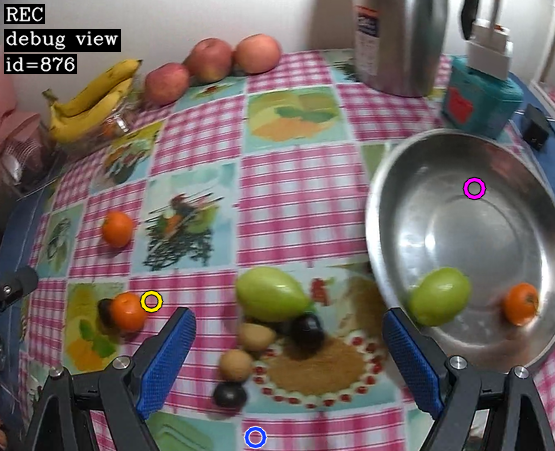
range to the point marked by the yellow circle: 21.3 centimeters
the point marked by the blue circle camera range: 14.4 centimeters
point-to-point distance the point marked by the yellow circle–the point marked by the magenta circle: 34.1 centimeters
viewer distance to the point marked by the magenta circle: 20.2 centimeters
